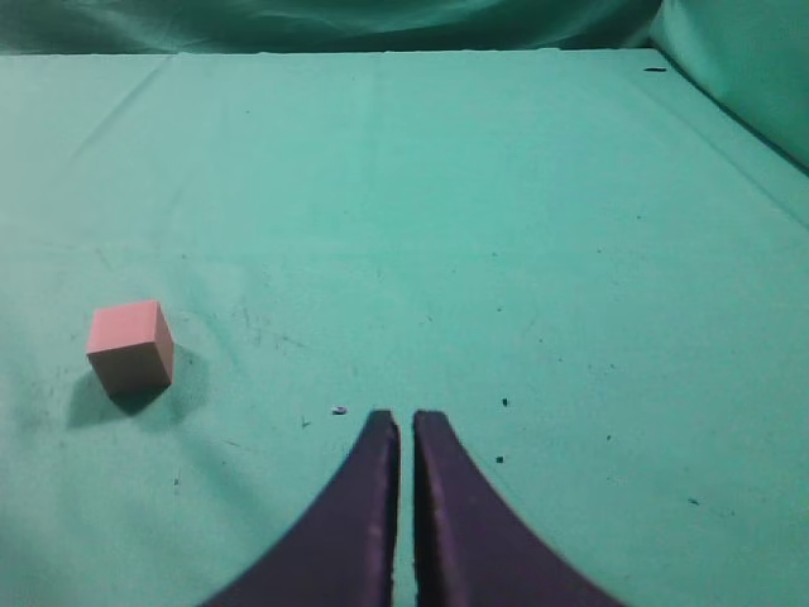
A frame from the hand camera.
<question>Please find the distance between the cube and the gripper's fingertips. Report lengths in centimeters. Leave out the unit.</question>
<answer>20.2</answer>
